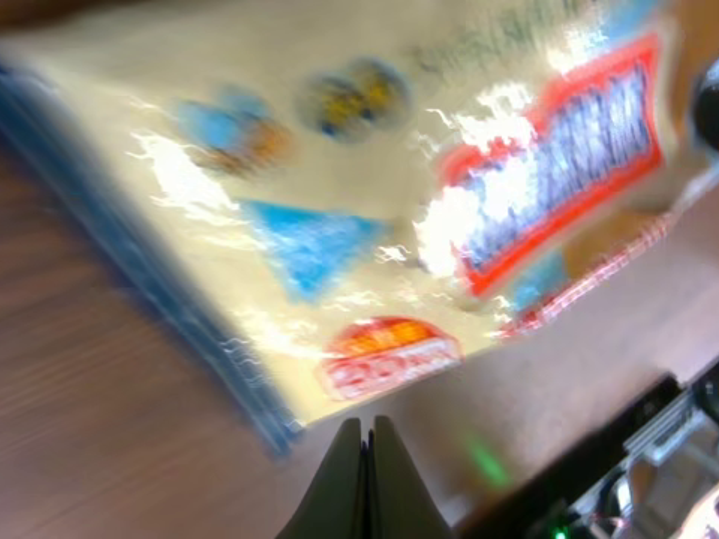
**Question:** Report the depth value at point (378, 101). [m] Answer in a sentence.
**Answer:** The z-distance from the camera to point (378, 101) is 0.107 meters.

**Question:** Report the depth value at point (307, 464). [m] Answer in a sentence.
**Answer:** The z-distance from the camera to point (307, 464) is 0.201 meters.

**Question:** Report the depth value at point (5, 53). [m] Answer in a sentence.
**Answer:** The z-distance from the camera to point (5, 53) is 0.089 meters.

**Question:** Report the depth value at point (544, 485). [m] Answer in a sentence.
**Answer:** The z-distance from the camera to point (544, 485) is 0.380 meters.

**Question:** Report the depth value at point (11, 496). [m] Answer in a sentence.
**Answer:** The z-distance from the camera to point (11, 496) is 0.134 meters.

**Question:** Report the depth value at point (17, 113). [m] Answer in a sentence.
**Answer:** The z-distance from the camera to point (17, 113) is 0.094 meters.

